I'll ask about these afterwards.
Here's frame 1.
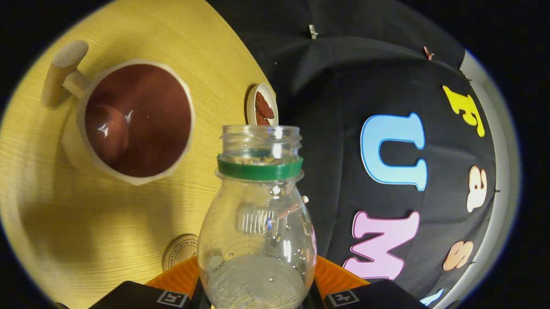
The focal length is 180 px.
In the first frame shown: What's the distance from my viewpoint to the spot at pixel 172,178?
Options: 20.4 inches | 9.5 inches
9.5 inches
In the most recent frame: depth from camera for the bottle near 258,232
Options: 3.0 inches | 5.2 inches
3.0 inches
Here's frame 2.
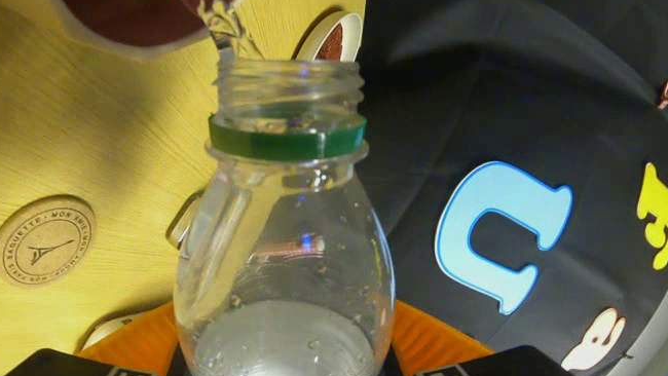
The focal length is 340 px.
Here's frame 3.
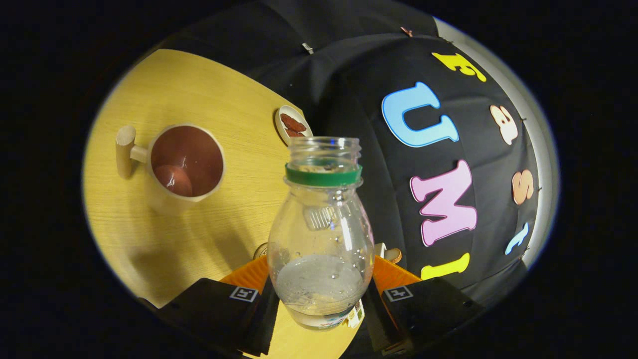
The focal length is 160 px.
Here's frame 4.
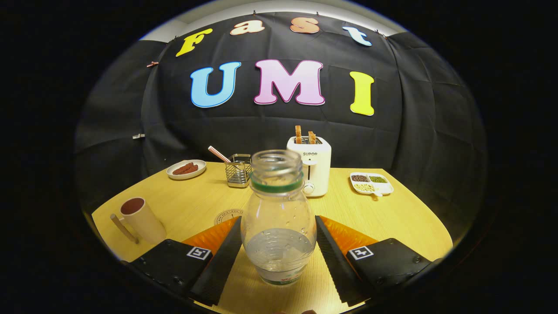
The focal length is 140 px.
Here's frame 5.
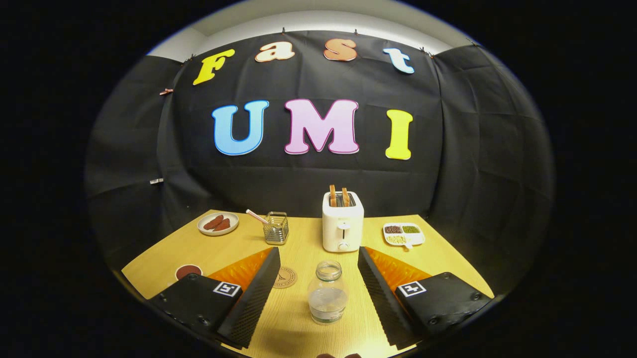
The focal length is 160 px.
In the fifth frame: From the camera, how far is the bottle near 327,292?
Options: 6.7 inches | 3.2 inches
6.7 inches
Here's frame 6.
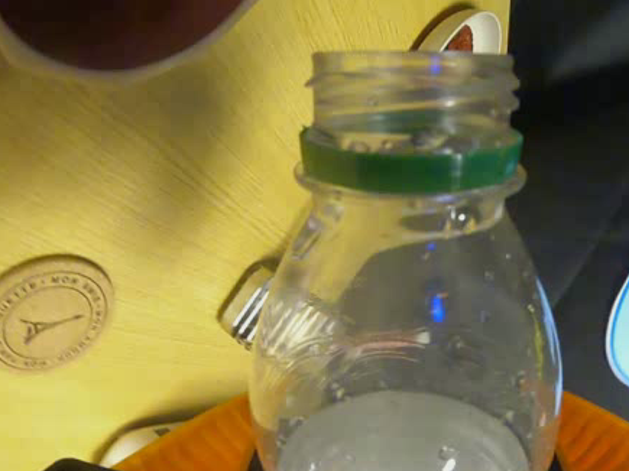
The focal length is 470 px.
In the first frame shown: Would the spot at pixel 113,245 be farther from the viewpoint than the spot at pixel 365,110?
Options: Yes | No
No
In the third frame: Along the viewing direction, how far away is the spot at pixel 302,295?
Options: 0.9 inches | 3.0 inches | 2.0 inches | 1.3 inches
3.0 inches
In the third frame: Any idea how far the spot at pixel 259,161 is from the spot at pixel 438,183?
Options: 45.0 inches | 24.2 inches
24.2 inches
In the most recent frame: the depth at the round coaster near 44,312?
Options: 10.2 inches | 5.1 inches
10.2 inches
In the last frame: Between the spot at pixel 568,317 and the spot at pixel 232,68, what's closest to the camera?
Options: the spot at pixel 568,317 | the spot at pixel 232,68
the spot at pixel 232,68
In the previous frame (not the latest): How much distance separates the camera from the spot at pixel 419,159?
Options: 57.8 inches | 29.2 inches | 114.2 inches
29.2 inches
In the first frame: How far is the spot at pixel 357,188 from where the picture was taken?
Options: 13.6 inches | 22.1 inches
22.1 inches
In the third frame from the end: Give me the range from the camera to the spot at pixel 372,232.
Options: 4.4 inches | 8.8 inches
8.8 inches
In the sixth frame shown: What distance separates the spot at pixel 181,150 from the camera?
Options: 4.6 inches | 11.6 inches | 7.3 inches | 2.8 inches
11.6 inches
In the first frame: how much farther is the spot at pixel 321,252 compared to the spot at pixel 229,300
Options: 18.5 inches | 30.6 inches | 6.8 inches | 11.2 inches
18.5 inches
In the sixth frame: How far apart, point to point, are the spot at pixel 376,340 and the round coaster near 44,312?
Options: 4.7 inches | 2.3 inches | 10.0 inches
10.0 inches
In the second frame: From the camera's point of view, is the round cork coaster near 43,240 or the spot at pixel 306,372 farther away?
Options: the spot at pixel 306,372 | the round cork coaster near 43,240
the round cork coaster near 43,240
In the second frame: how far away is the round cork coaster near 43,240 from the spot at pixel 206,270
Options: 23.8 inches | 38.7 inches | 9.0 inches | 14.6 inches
9.0 inches
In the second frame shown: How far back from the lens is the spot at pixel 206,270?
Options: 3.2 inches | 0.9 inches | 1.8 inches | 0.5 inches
3.2 inches
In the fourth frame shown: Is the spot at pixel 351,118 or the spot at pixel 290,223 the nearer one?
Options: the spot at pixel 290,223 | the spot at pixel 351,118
the spot at pixel 290,223
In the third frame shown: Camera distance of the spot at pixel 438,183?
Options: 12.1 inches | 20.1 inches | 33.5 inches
20.1 inches
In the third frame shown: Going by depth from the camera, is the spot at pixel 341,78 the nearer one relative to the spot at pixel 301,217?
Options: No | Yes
No
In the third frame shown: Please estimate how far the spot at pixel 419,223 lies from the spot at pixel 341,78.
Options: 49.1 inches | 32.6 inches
32.6 inches
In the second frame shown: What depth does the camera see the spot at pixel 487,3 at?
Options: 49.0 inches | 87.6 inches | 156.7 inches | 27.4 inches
27.4 inches
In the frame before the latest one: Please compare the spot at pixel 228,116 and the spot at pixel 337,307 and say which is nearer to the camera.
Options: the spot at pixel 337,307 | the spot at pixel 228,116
the spot at pixel 337,307
